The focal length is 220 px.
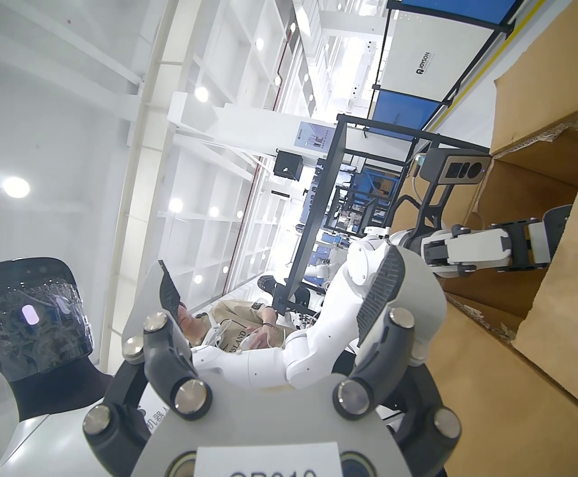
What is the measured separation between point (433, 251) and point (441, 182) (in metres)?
0.083

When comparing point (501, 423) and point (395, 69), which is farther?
point (395, 69)

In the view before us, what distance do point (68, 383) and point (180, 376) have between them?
0.462 meters

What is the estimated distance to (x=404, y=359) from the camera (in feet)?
0.223

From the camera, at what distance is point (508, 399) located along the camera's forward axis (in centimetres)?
16.6

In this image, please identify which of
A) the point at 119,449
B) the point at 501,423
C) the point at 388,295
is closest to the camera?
the point at 119,449

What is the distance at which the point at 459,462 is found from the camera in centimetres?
18.0

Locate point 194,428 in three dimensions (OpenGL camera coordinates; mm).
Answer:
(-22, -48, -54)

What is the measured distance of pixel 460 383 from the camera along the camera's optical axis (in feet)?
0.748

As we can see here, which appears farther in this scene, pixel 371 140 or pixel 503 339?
pixel 371 140

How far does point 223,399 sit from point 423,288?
3.01 inches

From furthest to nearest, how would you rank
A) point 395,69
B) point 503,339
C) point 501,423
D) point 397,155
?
1. point 397,155
2. point 395,69
3. point 503,339
4. point 501,423

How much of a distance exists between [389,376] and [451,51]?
10.652 ft

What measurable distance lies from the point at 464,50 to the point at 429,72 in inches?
17.78

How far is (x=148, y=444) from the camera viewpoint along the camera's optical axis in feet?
0.169

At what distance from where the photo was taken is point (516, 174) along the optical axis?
1.009ft

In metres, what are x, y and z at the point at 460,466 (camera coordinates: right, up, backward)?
(0.166, -0.209, -0.176)

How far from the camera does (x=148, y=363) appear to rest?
0.068 m

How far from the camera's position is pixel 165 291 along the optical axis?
0.314 feet

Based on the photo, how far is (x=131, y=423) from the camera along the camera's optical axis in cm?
6.4

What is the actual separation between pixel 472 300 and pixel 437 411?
15.24 inches

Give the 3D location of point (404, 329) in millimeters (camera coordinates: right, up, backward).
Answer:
(41, -31, -72)

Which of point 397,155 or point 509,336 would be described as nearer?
point 509,336
